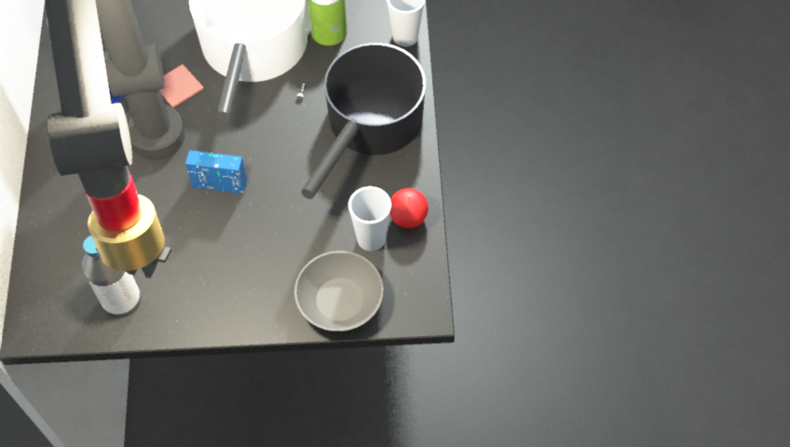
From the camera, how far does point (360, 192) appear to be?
70.25 inches

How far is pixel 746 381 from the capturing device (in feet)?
8.740

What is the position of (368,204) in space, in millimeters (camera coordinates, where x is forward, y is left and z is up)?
(1817, 43, 31)

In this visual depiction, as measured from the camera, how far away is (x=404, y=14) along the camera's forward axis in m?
1.965

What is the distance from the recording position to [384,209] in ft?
5.937

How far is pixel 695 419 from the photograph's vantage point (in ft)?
8.592

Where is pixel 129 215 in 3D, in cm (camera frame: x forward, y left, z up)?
(138.5, 32.5, 1.0)

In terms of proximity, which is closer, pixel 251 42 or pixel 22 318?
pixel 22 318

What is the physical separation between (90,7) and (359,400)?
1520 millimetres

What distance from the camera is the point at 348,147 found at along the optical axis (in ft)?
6.394

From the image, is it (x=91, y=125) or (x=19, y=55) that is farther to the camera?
(x=19, y=55)

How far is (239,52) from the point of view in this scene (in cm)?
190.6

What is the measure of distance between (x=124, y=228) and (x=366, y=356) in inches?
53.83

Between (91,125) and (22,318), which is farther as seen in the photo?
(22,318)

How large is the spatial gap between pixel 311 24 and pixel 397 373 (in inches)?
38.37

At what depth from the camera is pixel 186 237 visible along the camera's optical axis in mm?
1868

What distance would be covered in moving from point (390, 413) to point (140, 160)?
97.8cm
